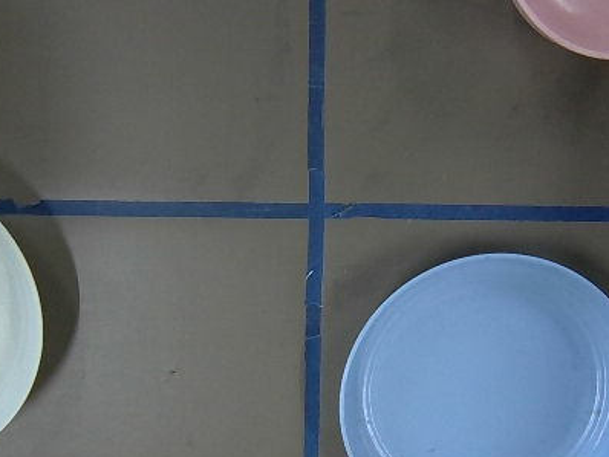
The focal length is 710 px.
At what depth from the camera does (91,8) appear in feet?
1.452

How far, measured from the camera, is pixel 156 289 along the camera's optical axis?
0.466 m

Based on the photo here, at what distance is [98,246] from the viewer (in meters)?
0.462

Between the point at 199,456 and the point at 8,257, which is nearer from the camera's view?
the point at 8,257

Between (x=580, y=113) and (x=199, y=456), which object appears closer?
(x=580, y=113)

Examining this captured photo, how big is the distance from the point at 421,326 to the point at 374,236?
6.8 centimetres

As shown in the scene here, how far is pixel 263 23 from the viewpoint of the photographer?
444 mm

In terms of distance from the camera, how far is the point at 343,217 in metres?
0.461

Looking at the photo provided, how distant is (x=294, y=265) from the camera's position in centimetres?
46.5

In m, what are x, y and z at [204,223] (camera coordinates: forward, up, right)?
(0.461, 0.003, -0.064)

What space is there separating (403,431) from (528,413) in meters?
0.087

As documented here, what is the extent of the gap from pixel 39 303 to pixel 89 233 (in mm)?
54

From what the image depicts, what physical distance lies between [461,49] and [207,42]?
0.512ft

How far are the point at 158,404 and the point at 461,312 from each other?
0.698 ft

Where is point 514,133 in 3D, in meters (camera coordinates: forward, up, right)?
(0.454, 0.060, 0.133)

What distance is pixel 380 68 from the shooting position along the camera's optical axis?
17.63 inches

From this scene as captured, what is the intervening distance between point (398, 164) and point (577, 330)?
163 millimetres

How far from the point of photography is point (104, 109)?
45.1cm

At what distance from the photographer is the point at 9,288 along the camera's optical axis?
45.2cm

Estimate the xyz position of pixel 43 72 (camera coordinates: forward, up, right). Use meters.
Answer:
(0.448, 0.095, -0.159)
